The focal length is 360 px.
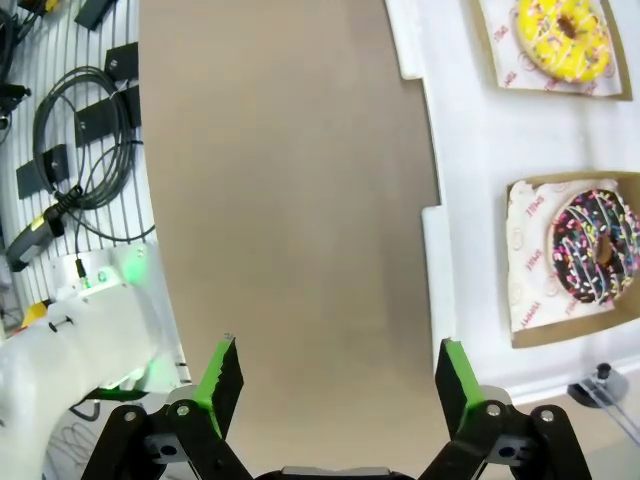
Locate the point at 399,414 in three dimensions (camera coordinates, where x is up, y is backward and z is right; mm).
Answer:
(-159, -317, 71)

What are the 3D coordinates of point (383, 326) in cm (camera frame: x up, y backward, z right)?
(-6.7, -30.5, 5.1)

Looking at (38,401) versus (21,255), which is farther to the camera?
(21,255)

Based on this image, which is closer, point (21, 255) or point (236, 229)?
point (236, 229)

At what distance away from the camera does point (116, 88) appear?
438 mm

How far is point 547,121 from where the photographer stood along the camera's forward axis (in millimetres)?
253

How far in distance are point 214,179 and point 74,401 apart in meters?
0.318

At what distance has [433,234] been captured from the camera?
261 millimetres

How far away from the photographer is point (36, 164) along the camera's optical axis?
47.5cm

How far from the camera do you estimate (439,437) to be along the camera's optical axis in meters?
0.316

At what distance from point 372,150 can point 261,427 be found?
11.41 inches

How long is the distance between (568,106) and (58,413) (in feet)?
1.963

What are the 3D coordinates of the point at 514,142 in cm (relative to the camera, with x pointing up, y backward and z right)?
(8.6, -26.1, 15.5)

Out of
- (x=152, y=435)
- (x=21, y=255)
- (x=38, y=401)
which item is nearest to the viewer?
(x=152, y=435)

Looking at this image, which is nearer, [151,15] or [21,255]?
[151,15]

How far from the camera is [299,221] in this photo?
30.0 centimetres

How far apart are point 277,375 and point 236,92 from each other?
0.261m

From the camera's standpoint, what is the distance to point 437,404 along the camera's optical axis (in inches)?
12.20

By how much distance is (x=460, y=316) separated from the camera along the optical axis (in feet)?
0.950

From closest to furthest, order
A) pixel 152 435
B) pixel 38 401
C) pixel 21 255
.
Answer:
pixel 152 435 < pixel 38 401 < pixel 21 255

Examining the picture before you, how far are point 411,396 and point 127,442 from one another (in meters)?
0.286

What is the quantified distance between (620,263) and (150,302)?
56.8cm

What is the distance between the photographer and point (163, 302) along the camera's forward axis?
0.493m
